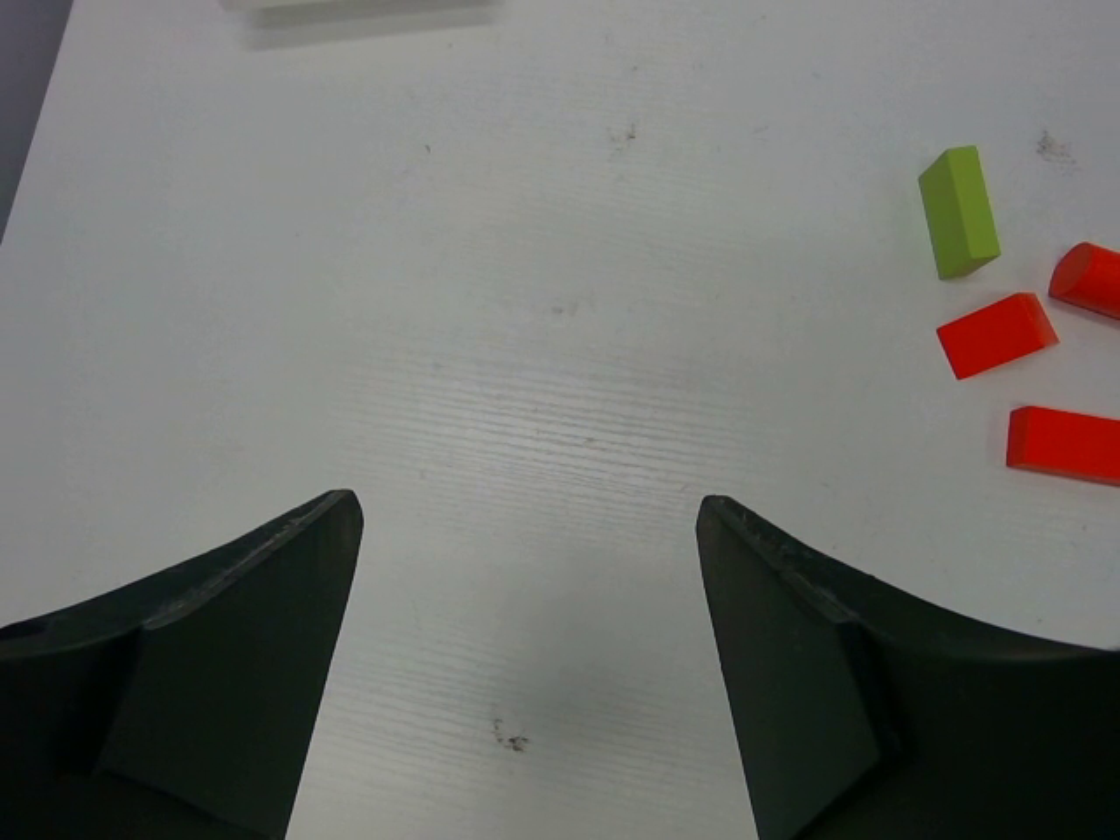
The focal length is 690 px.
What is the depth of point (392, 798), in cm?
28.2
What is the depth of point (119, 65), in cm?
33.6
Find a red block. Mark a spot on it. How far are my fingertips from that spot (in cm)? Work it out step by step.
Where the fingertips would meet: pixel (527, 508), depth: about 14.9 cm
Red block: pixel (1052, 441), depth: about 27.8 cm
Ahead = object depth - fingertip depth = 27.8 - 14.9 = 12.9 cm
Right of the fingertips: about 21.1 cm
Down from the fingertips: about -1.2 cm
Distance = sqrt(ahead^2 + right^2 + down^2) = sqrt(12.9^2 + 21.1^2 + (-1.2)^2) = 24.8 cm
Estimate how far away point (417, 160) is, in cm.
32.1
